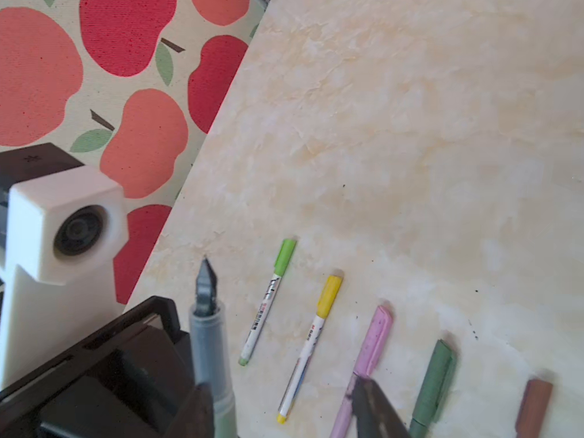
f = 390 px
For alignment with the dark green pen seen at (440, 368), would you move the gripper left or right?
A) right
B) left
A)
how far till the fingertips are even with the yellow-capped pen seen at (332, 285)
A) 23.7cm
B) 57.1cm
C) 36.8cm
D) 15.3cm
A)
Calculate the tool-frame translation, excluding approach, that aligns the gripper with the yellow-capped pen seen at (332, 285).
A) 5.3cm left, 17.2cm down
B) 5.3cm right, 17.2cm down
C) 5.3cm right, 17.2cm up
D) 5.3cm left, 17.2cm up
B)
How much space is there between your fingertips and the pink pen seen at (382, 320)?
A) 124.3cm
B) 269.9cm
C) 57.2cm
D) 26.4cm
D)
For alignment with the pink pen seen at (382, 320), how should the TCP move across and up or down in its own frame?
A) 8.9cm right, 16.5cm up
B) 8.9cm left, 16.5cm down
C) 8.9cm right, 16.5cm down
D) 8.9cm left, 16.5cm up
C)
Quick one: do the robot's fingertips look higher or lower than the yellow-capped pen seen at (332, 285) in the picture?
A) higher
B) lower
B)
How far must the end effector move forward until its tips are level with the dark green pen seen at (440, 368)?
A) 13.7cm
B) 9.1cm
A)
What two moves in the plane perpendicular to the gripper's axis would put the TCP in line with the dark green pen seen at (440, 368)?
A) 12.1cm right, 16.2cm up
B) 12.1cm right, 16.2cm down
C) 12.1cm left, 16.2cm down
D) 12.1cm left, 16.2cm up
B)
